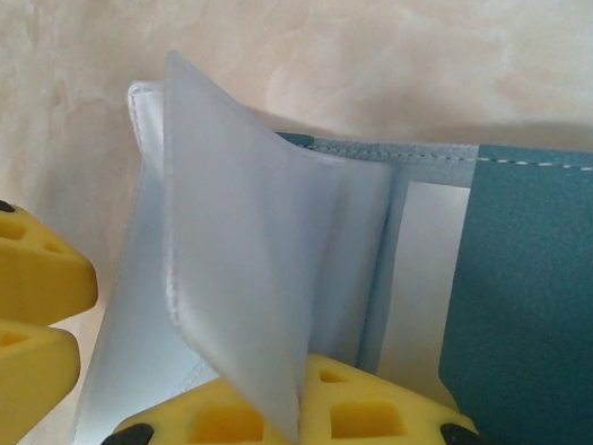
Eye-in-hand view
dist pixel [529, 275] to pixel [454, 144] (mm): 29
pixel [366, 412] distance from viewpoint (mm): 72
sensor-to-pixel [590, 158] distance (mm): 73
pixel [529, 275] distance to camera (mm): 77
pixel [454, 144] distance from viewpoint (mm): 90
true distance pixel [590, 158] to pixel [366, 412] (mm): 55
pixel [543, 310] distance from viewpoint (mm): 75
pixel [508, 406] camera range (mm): 77
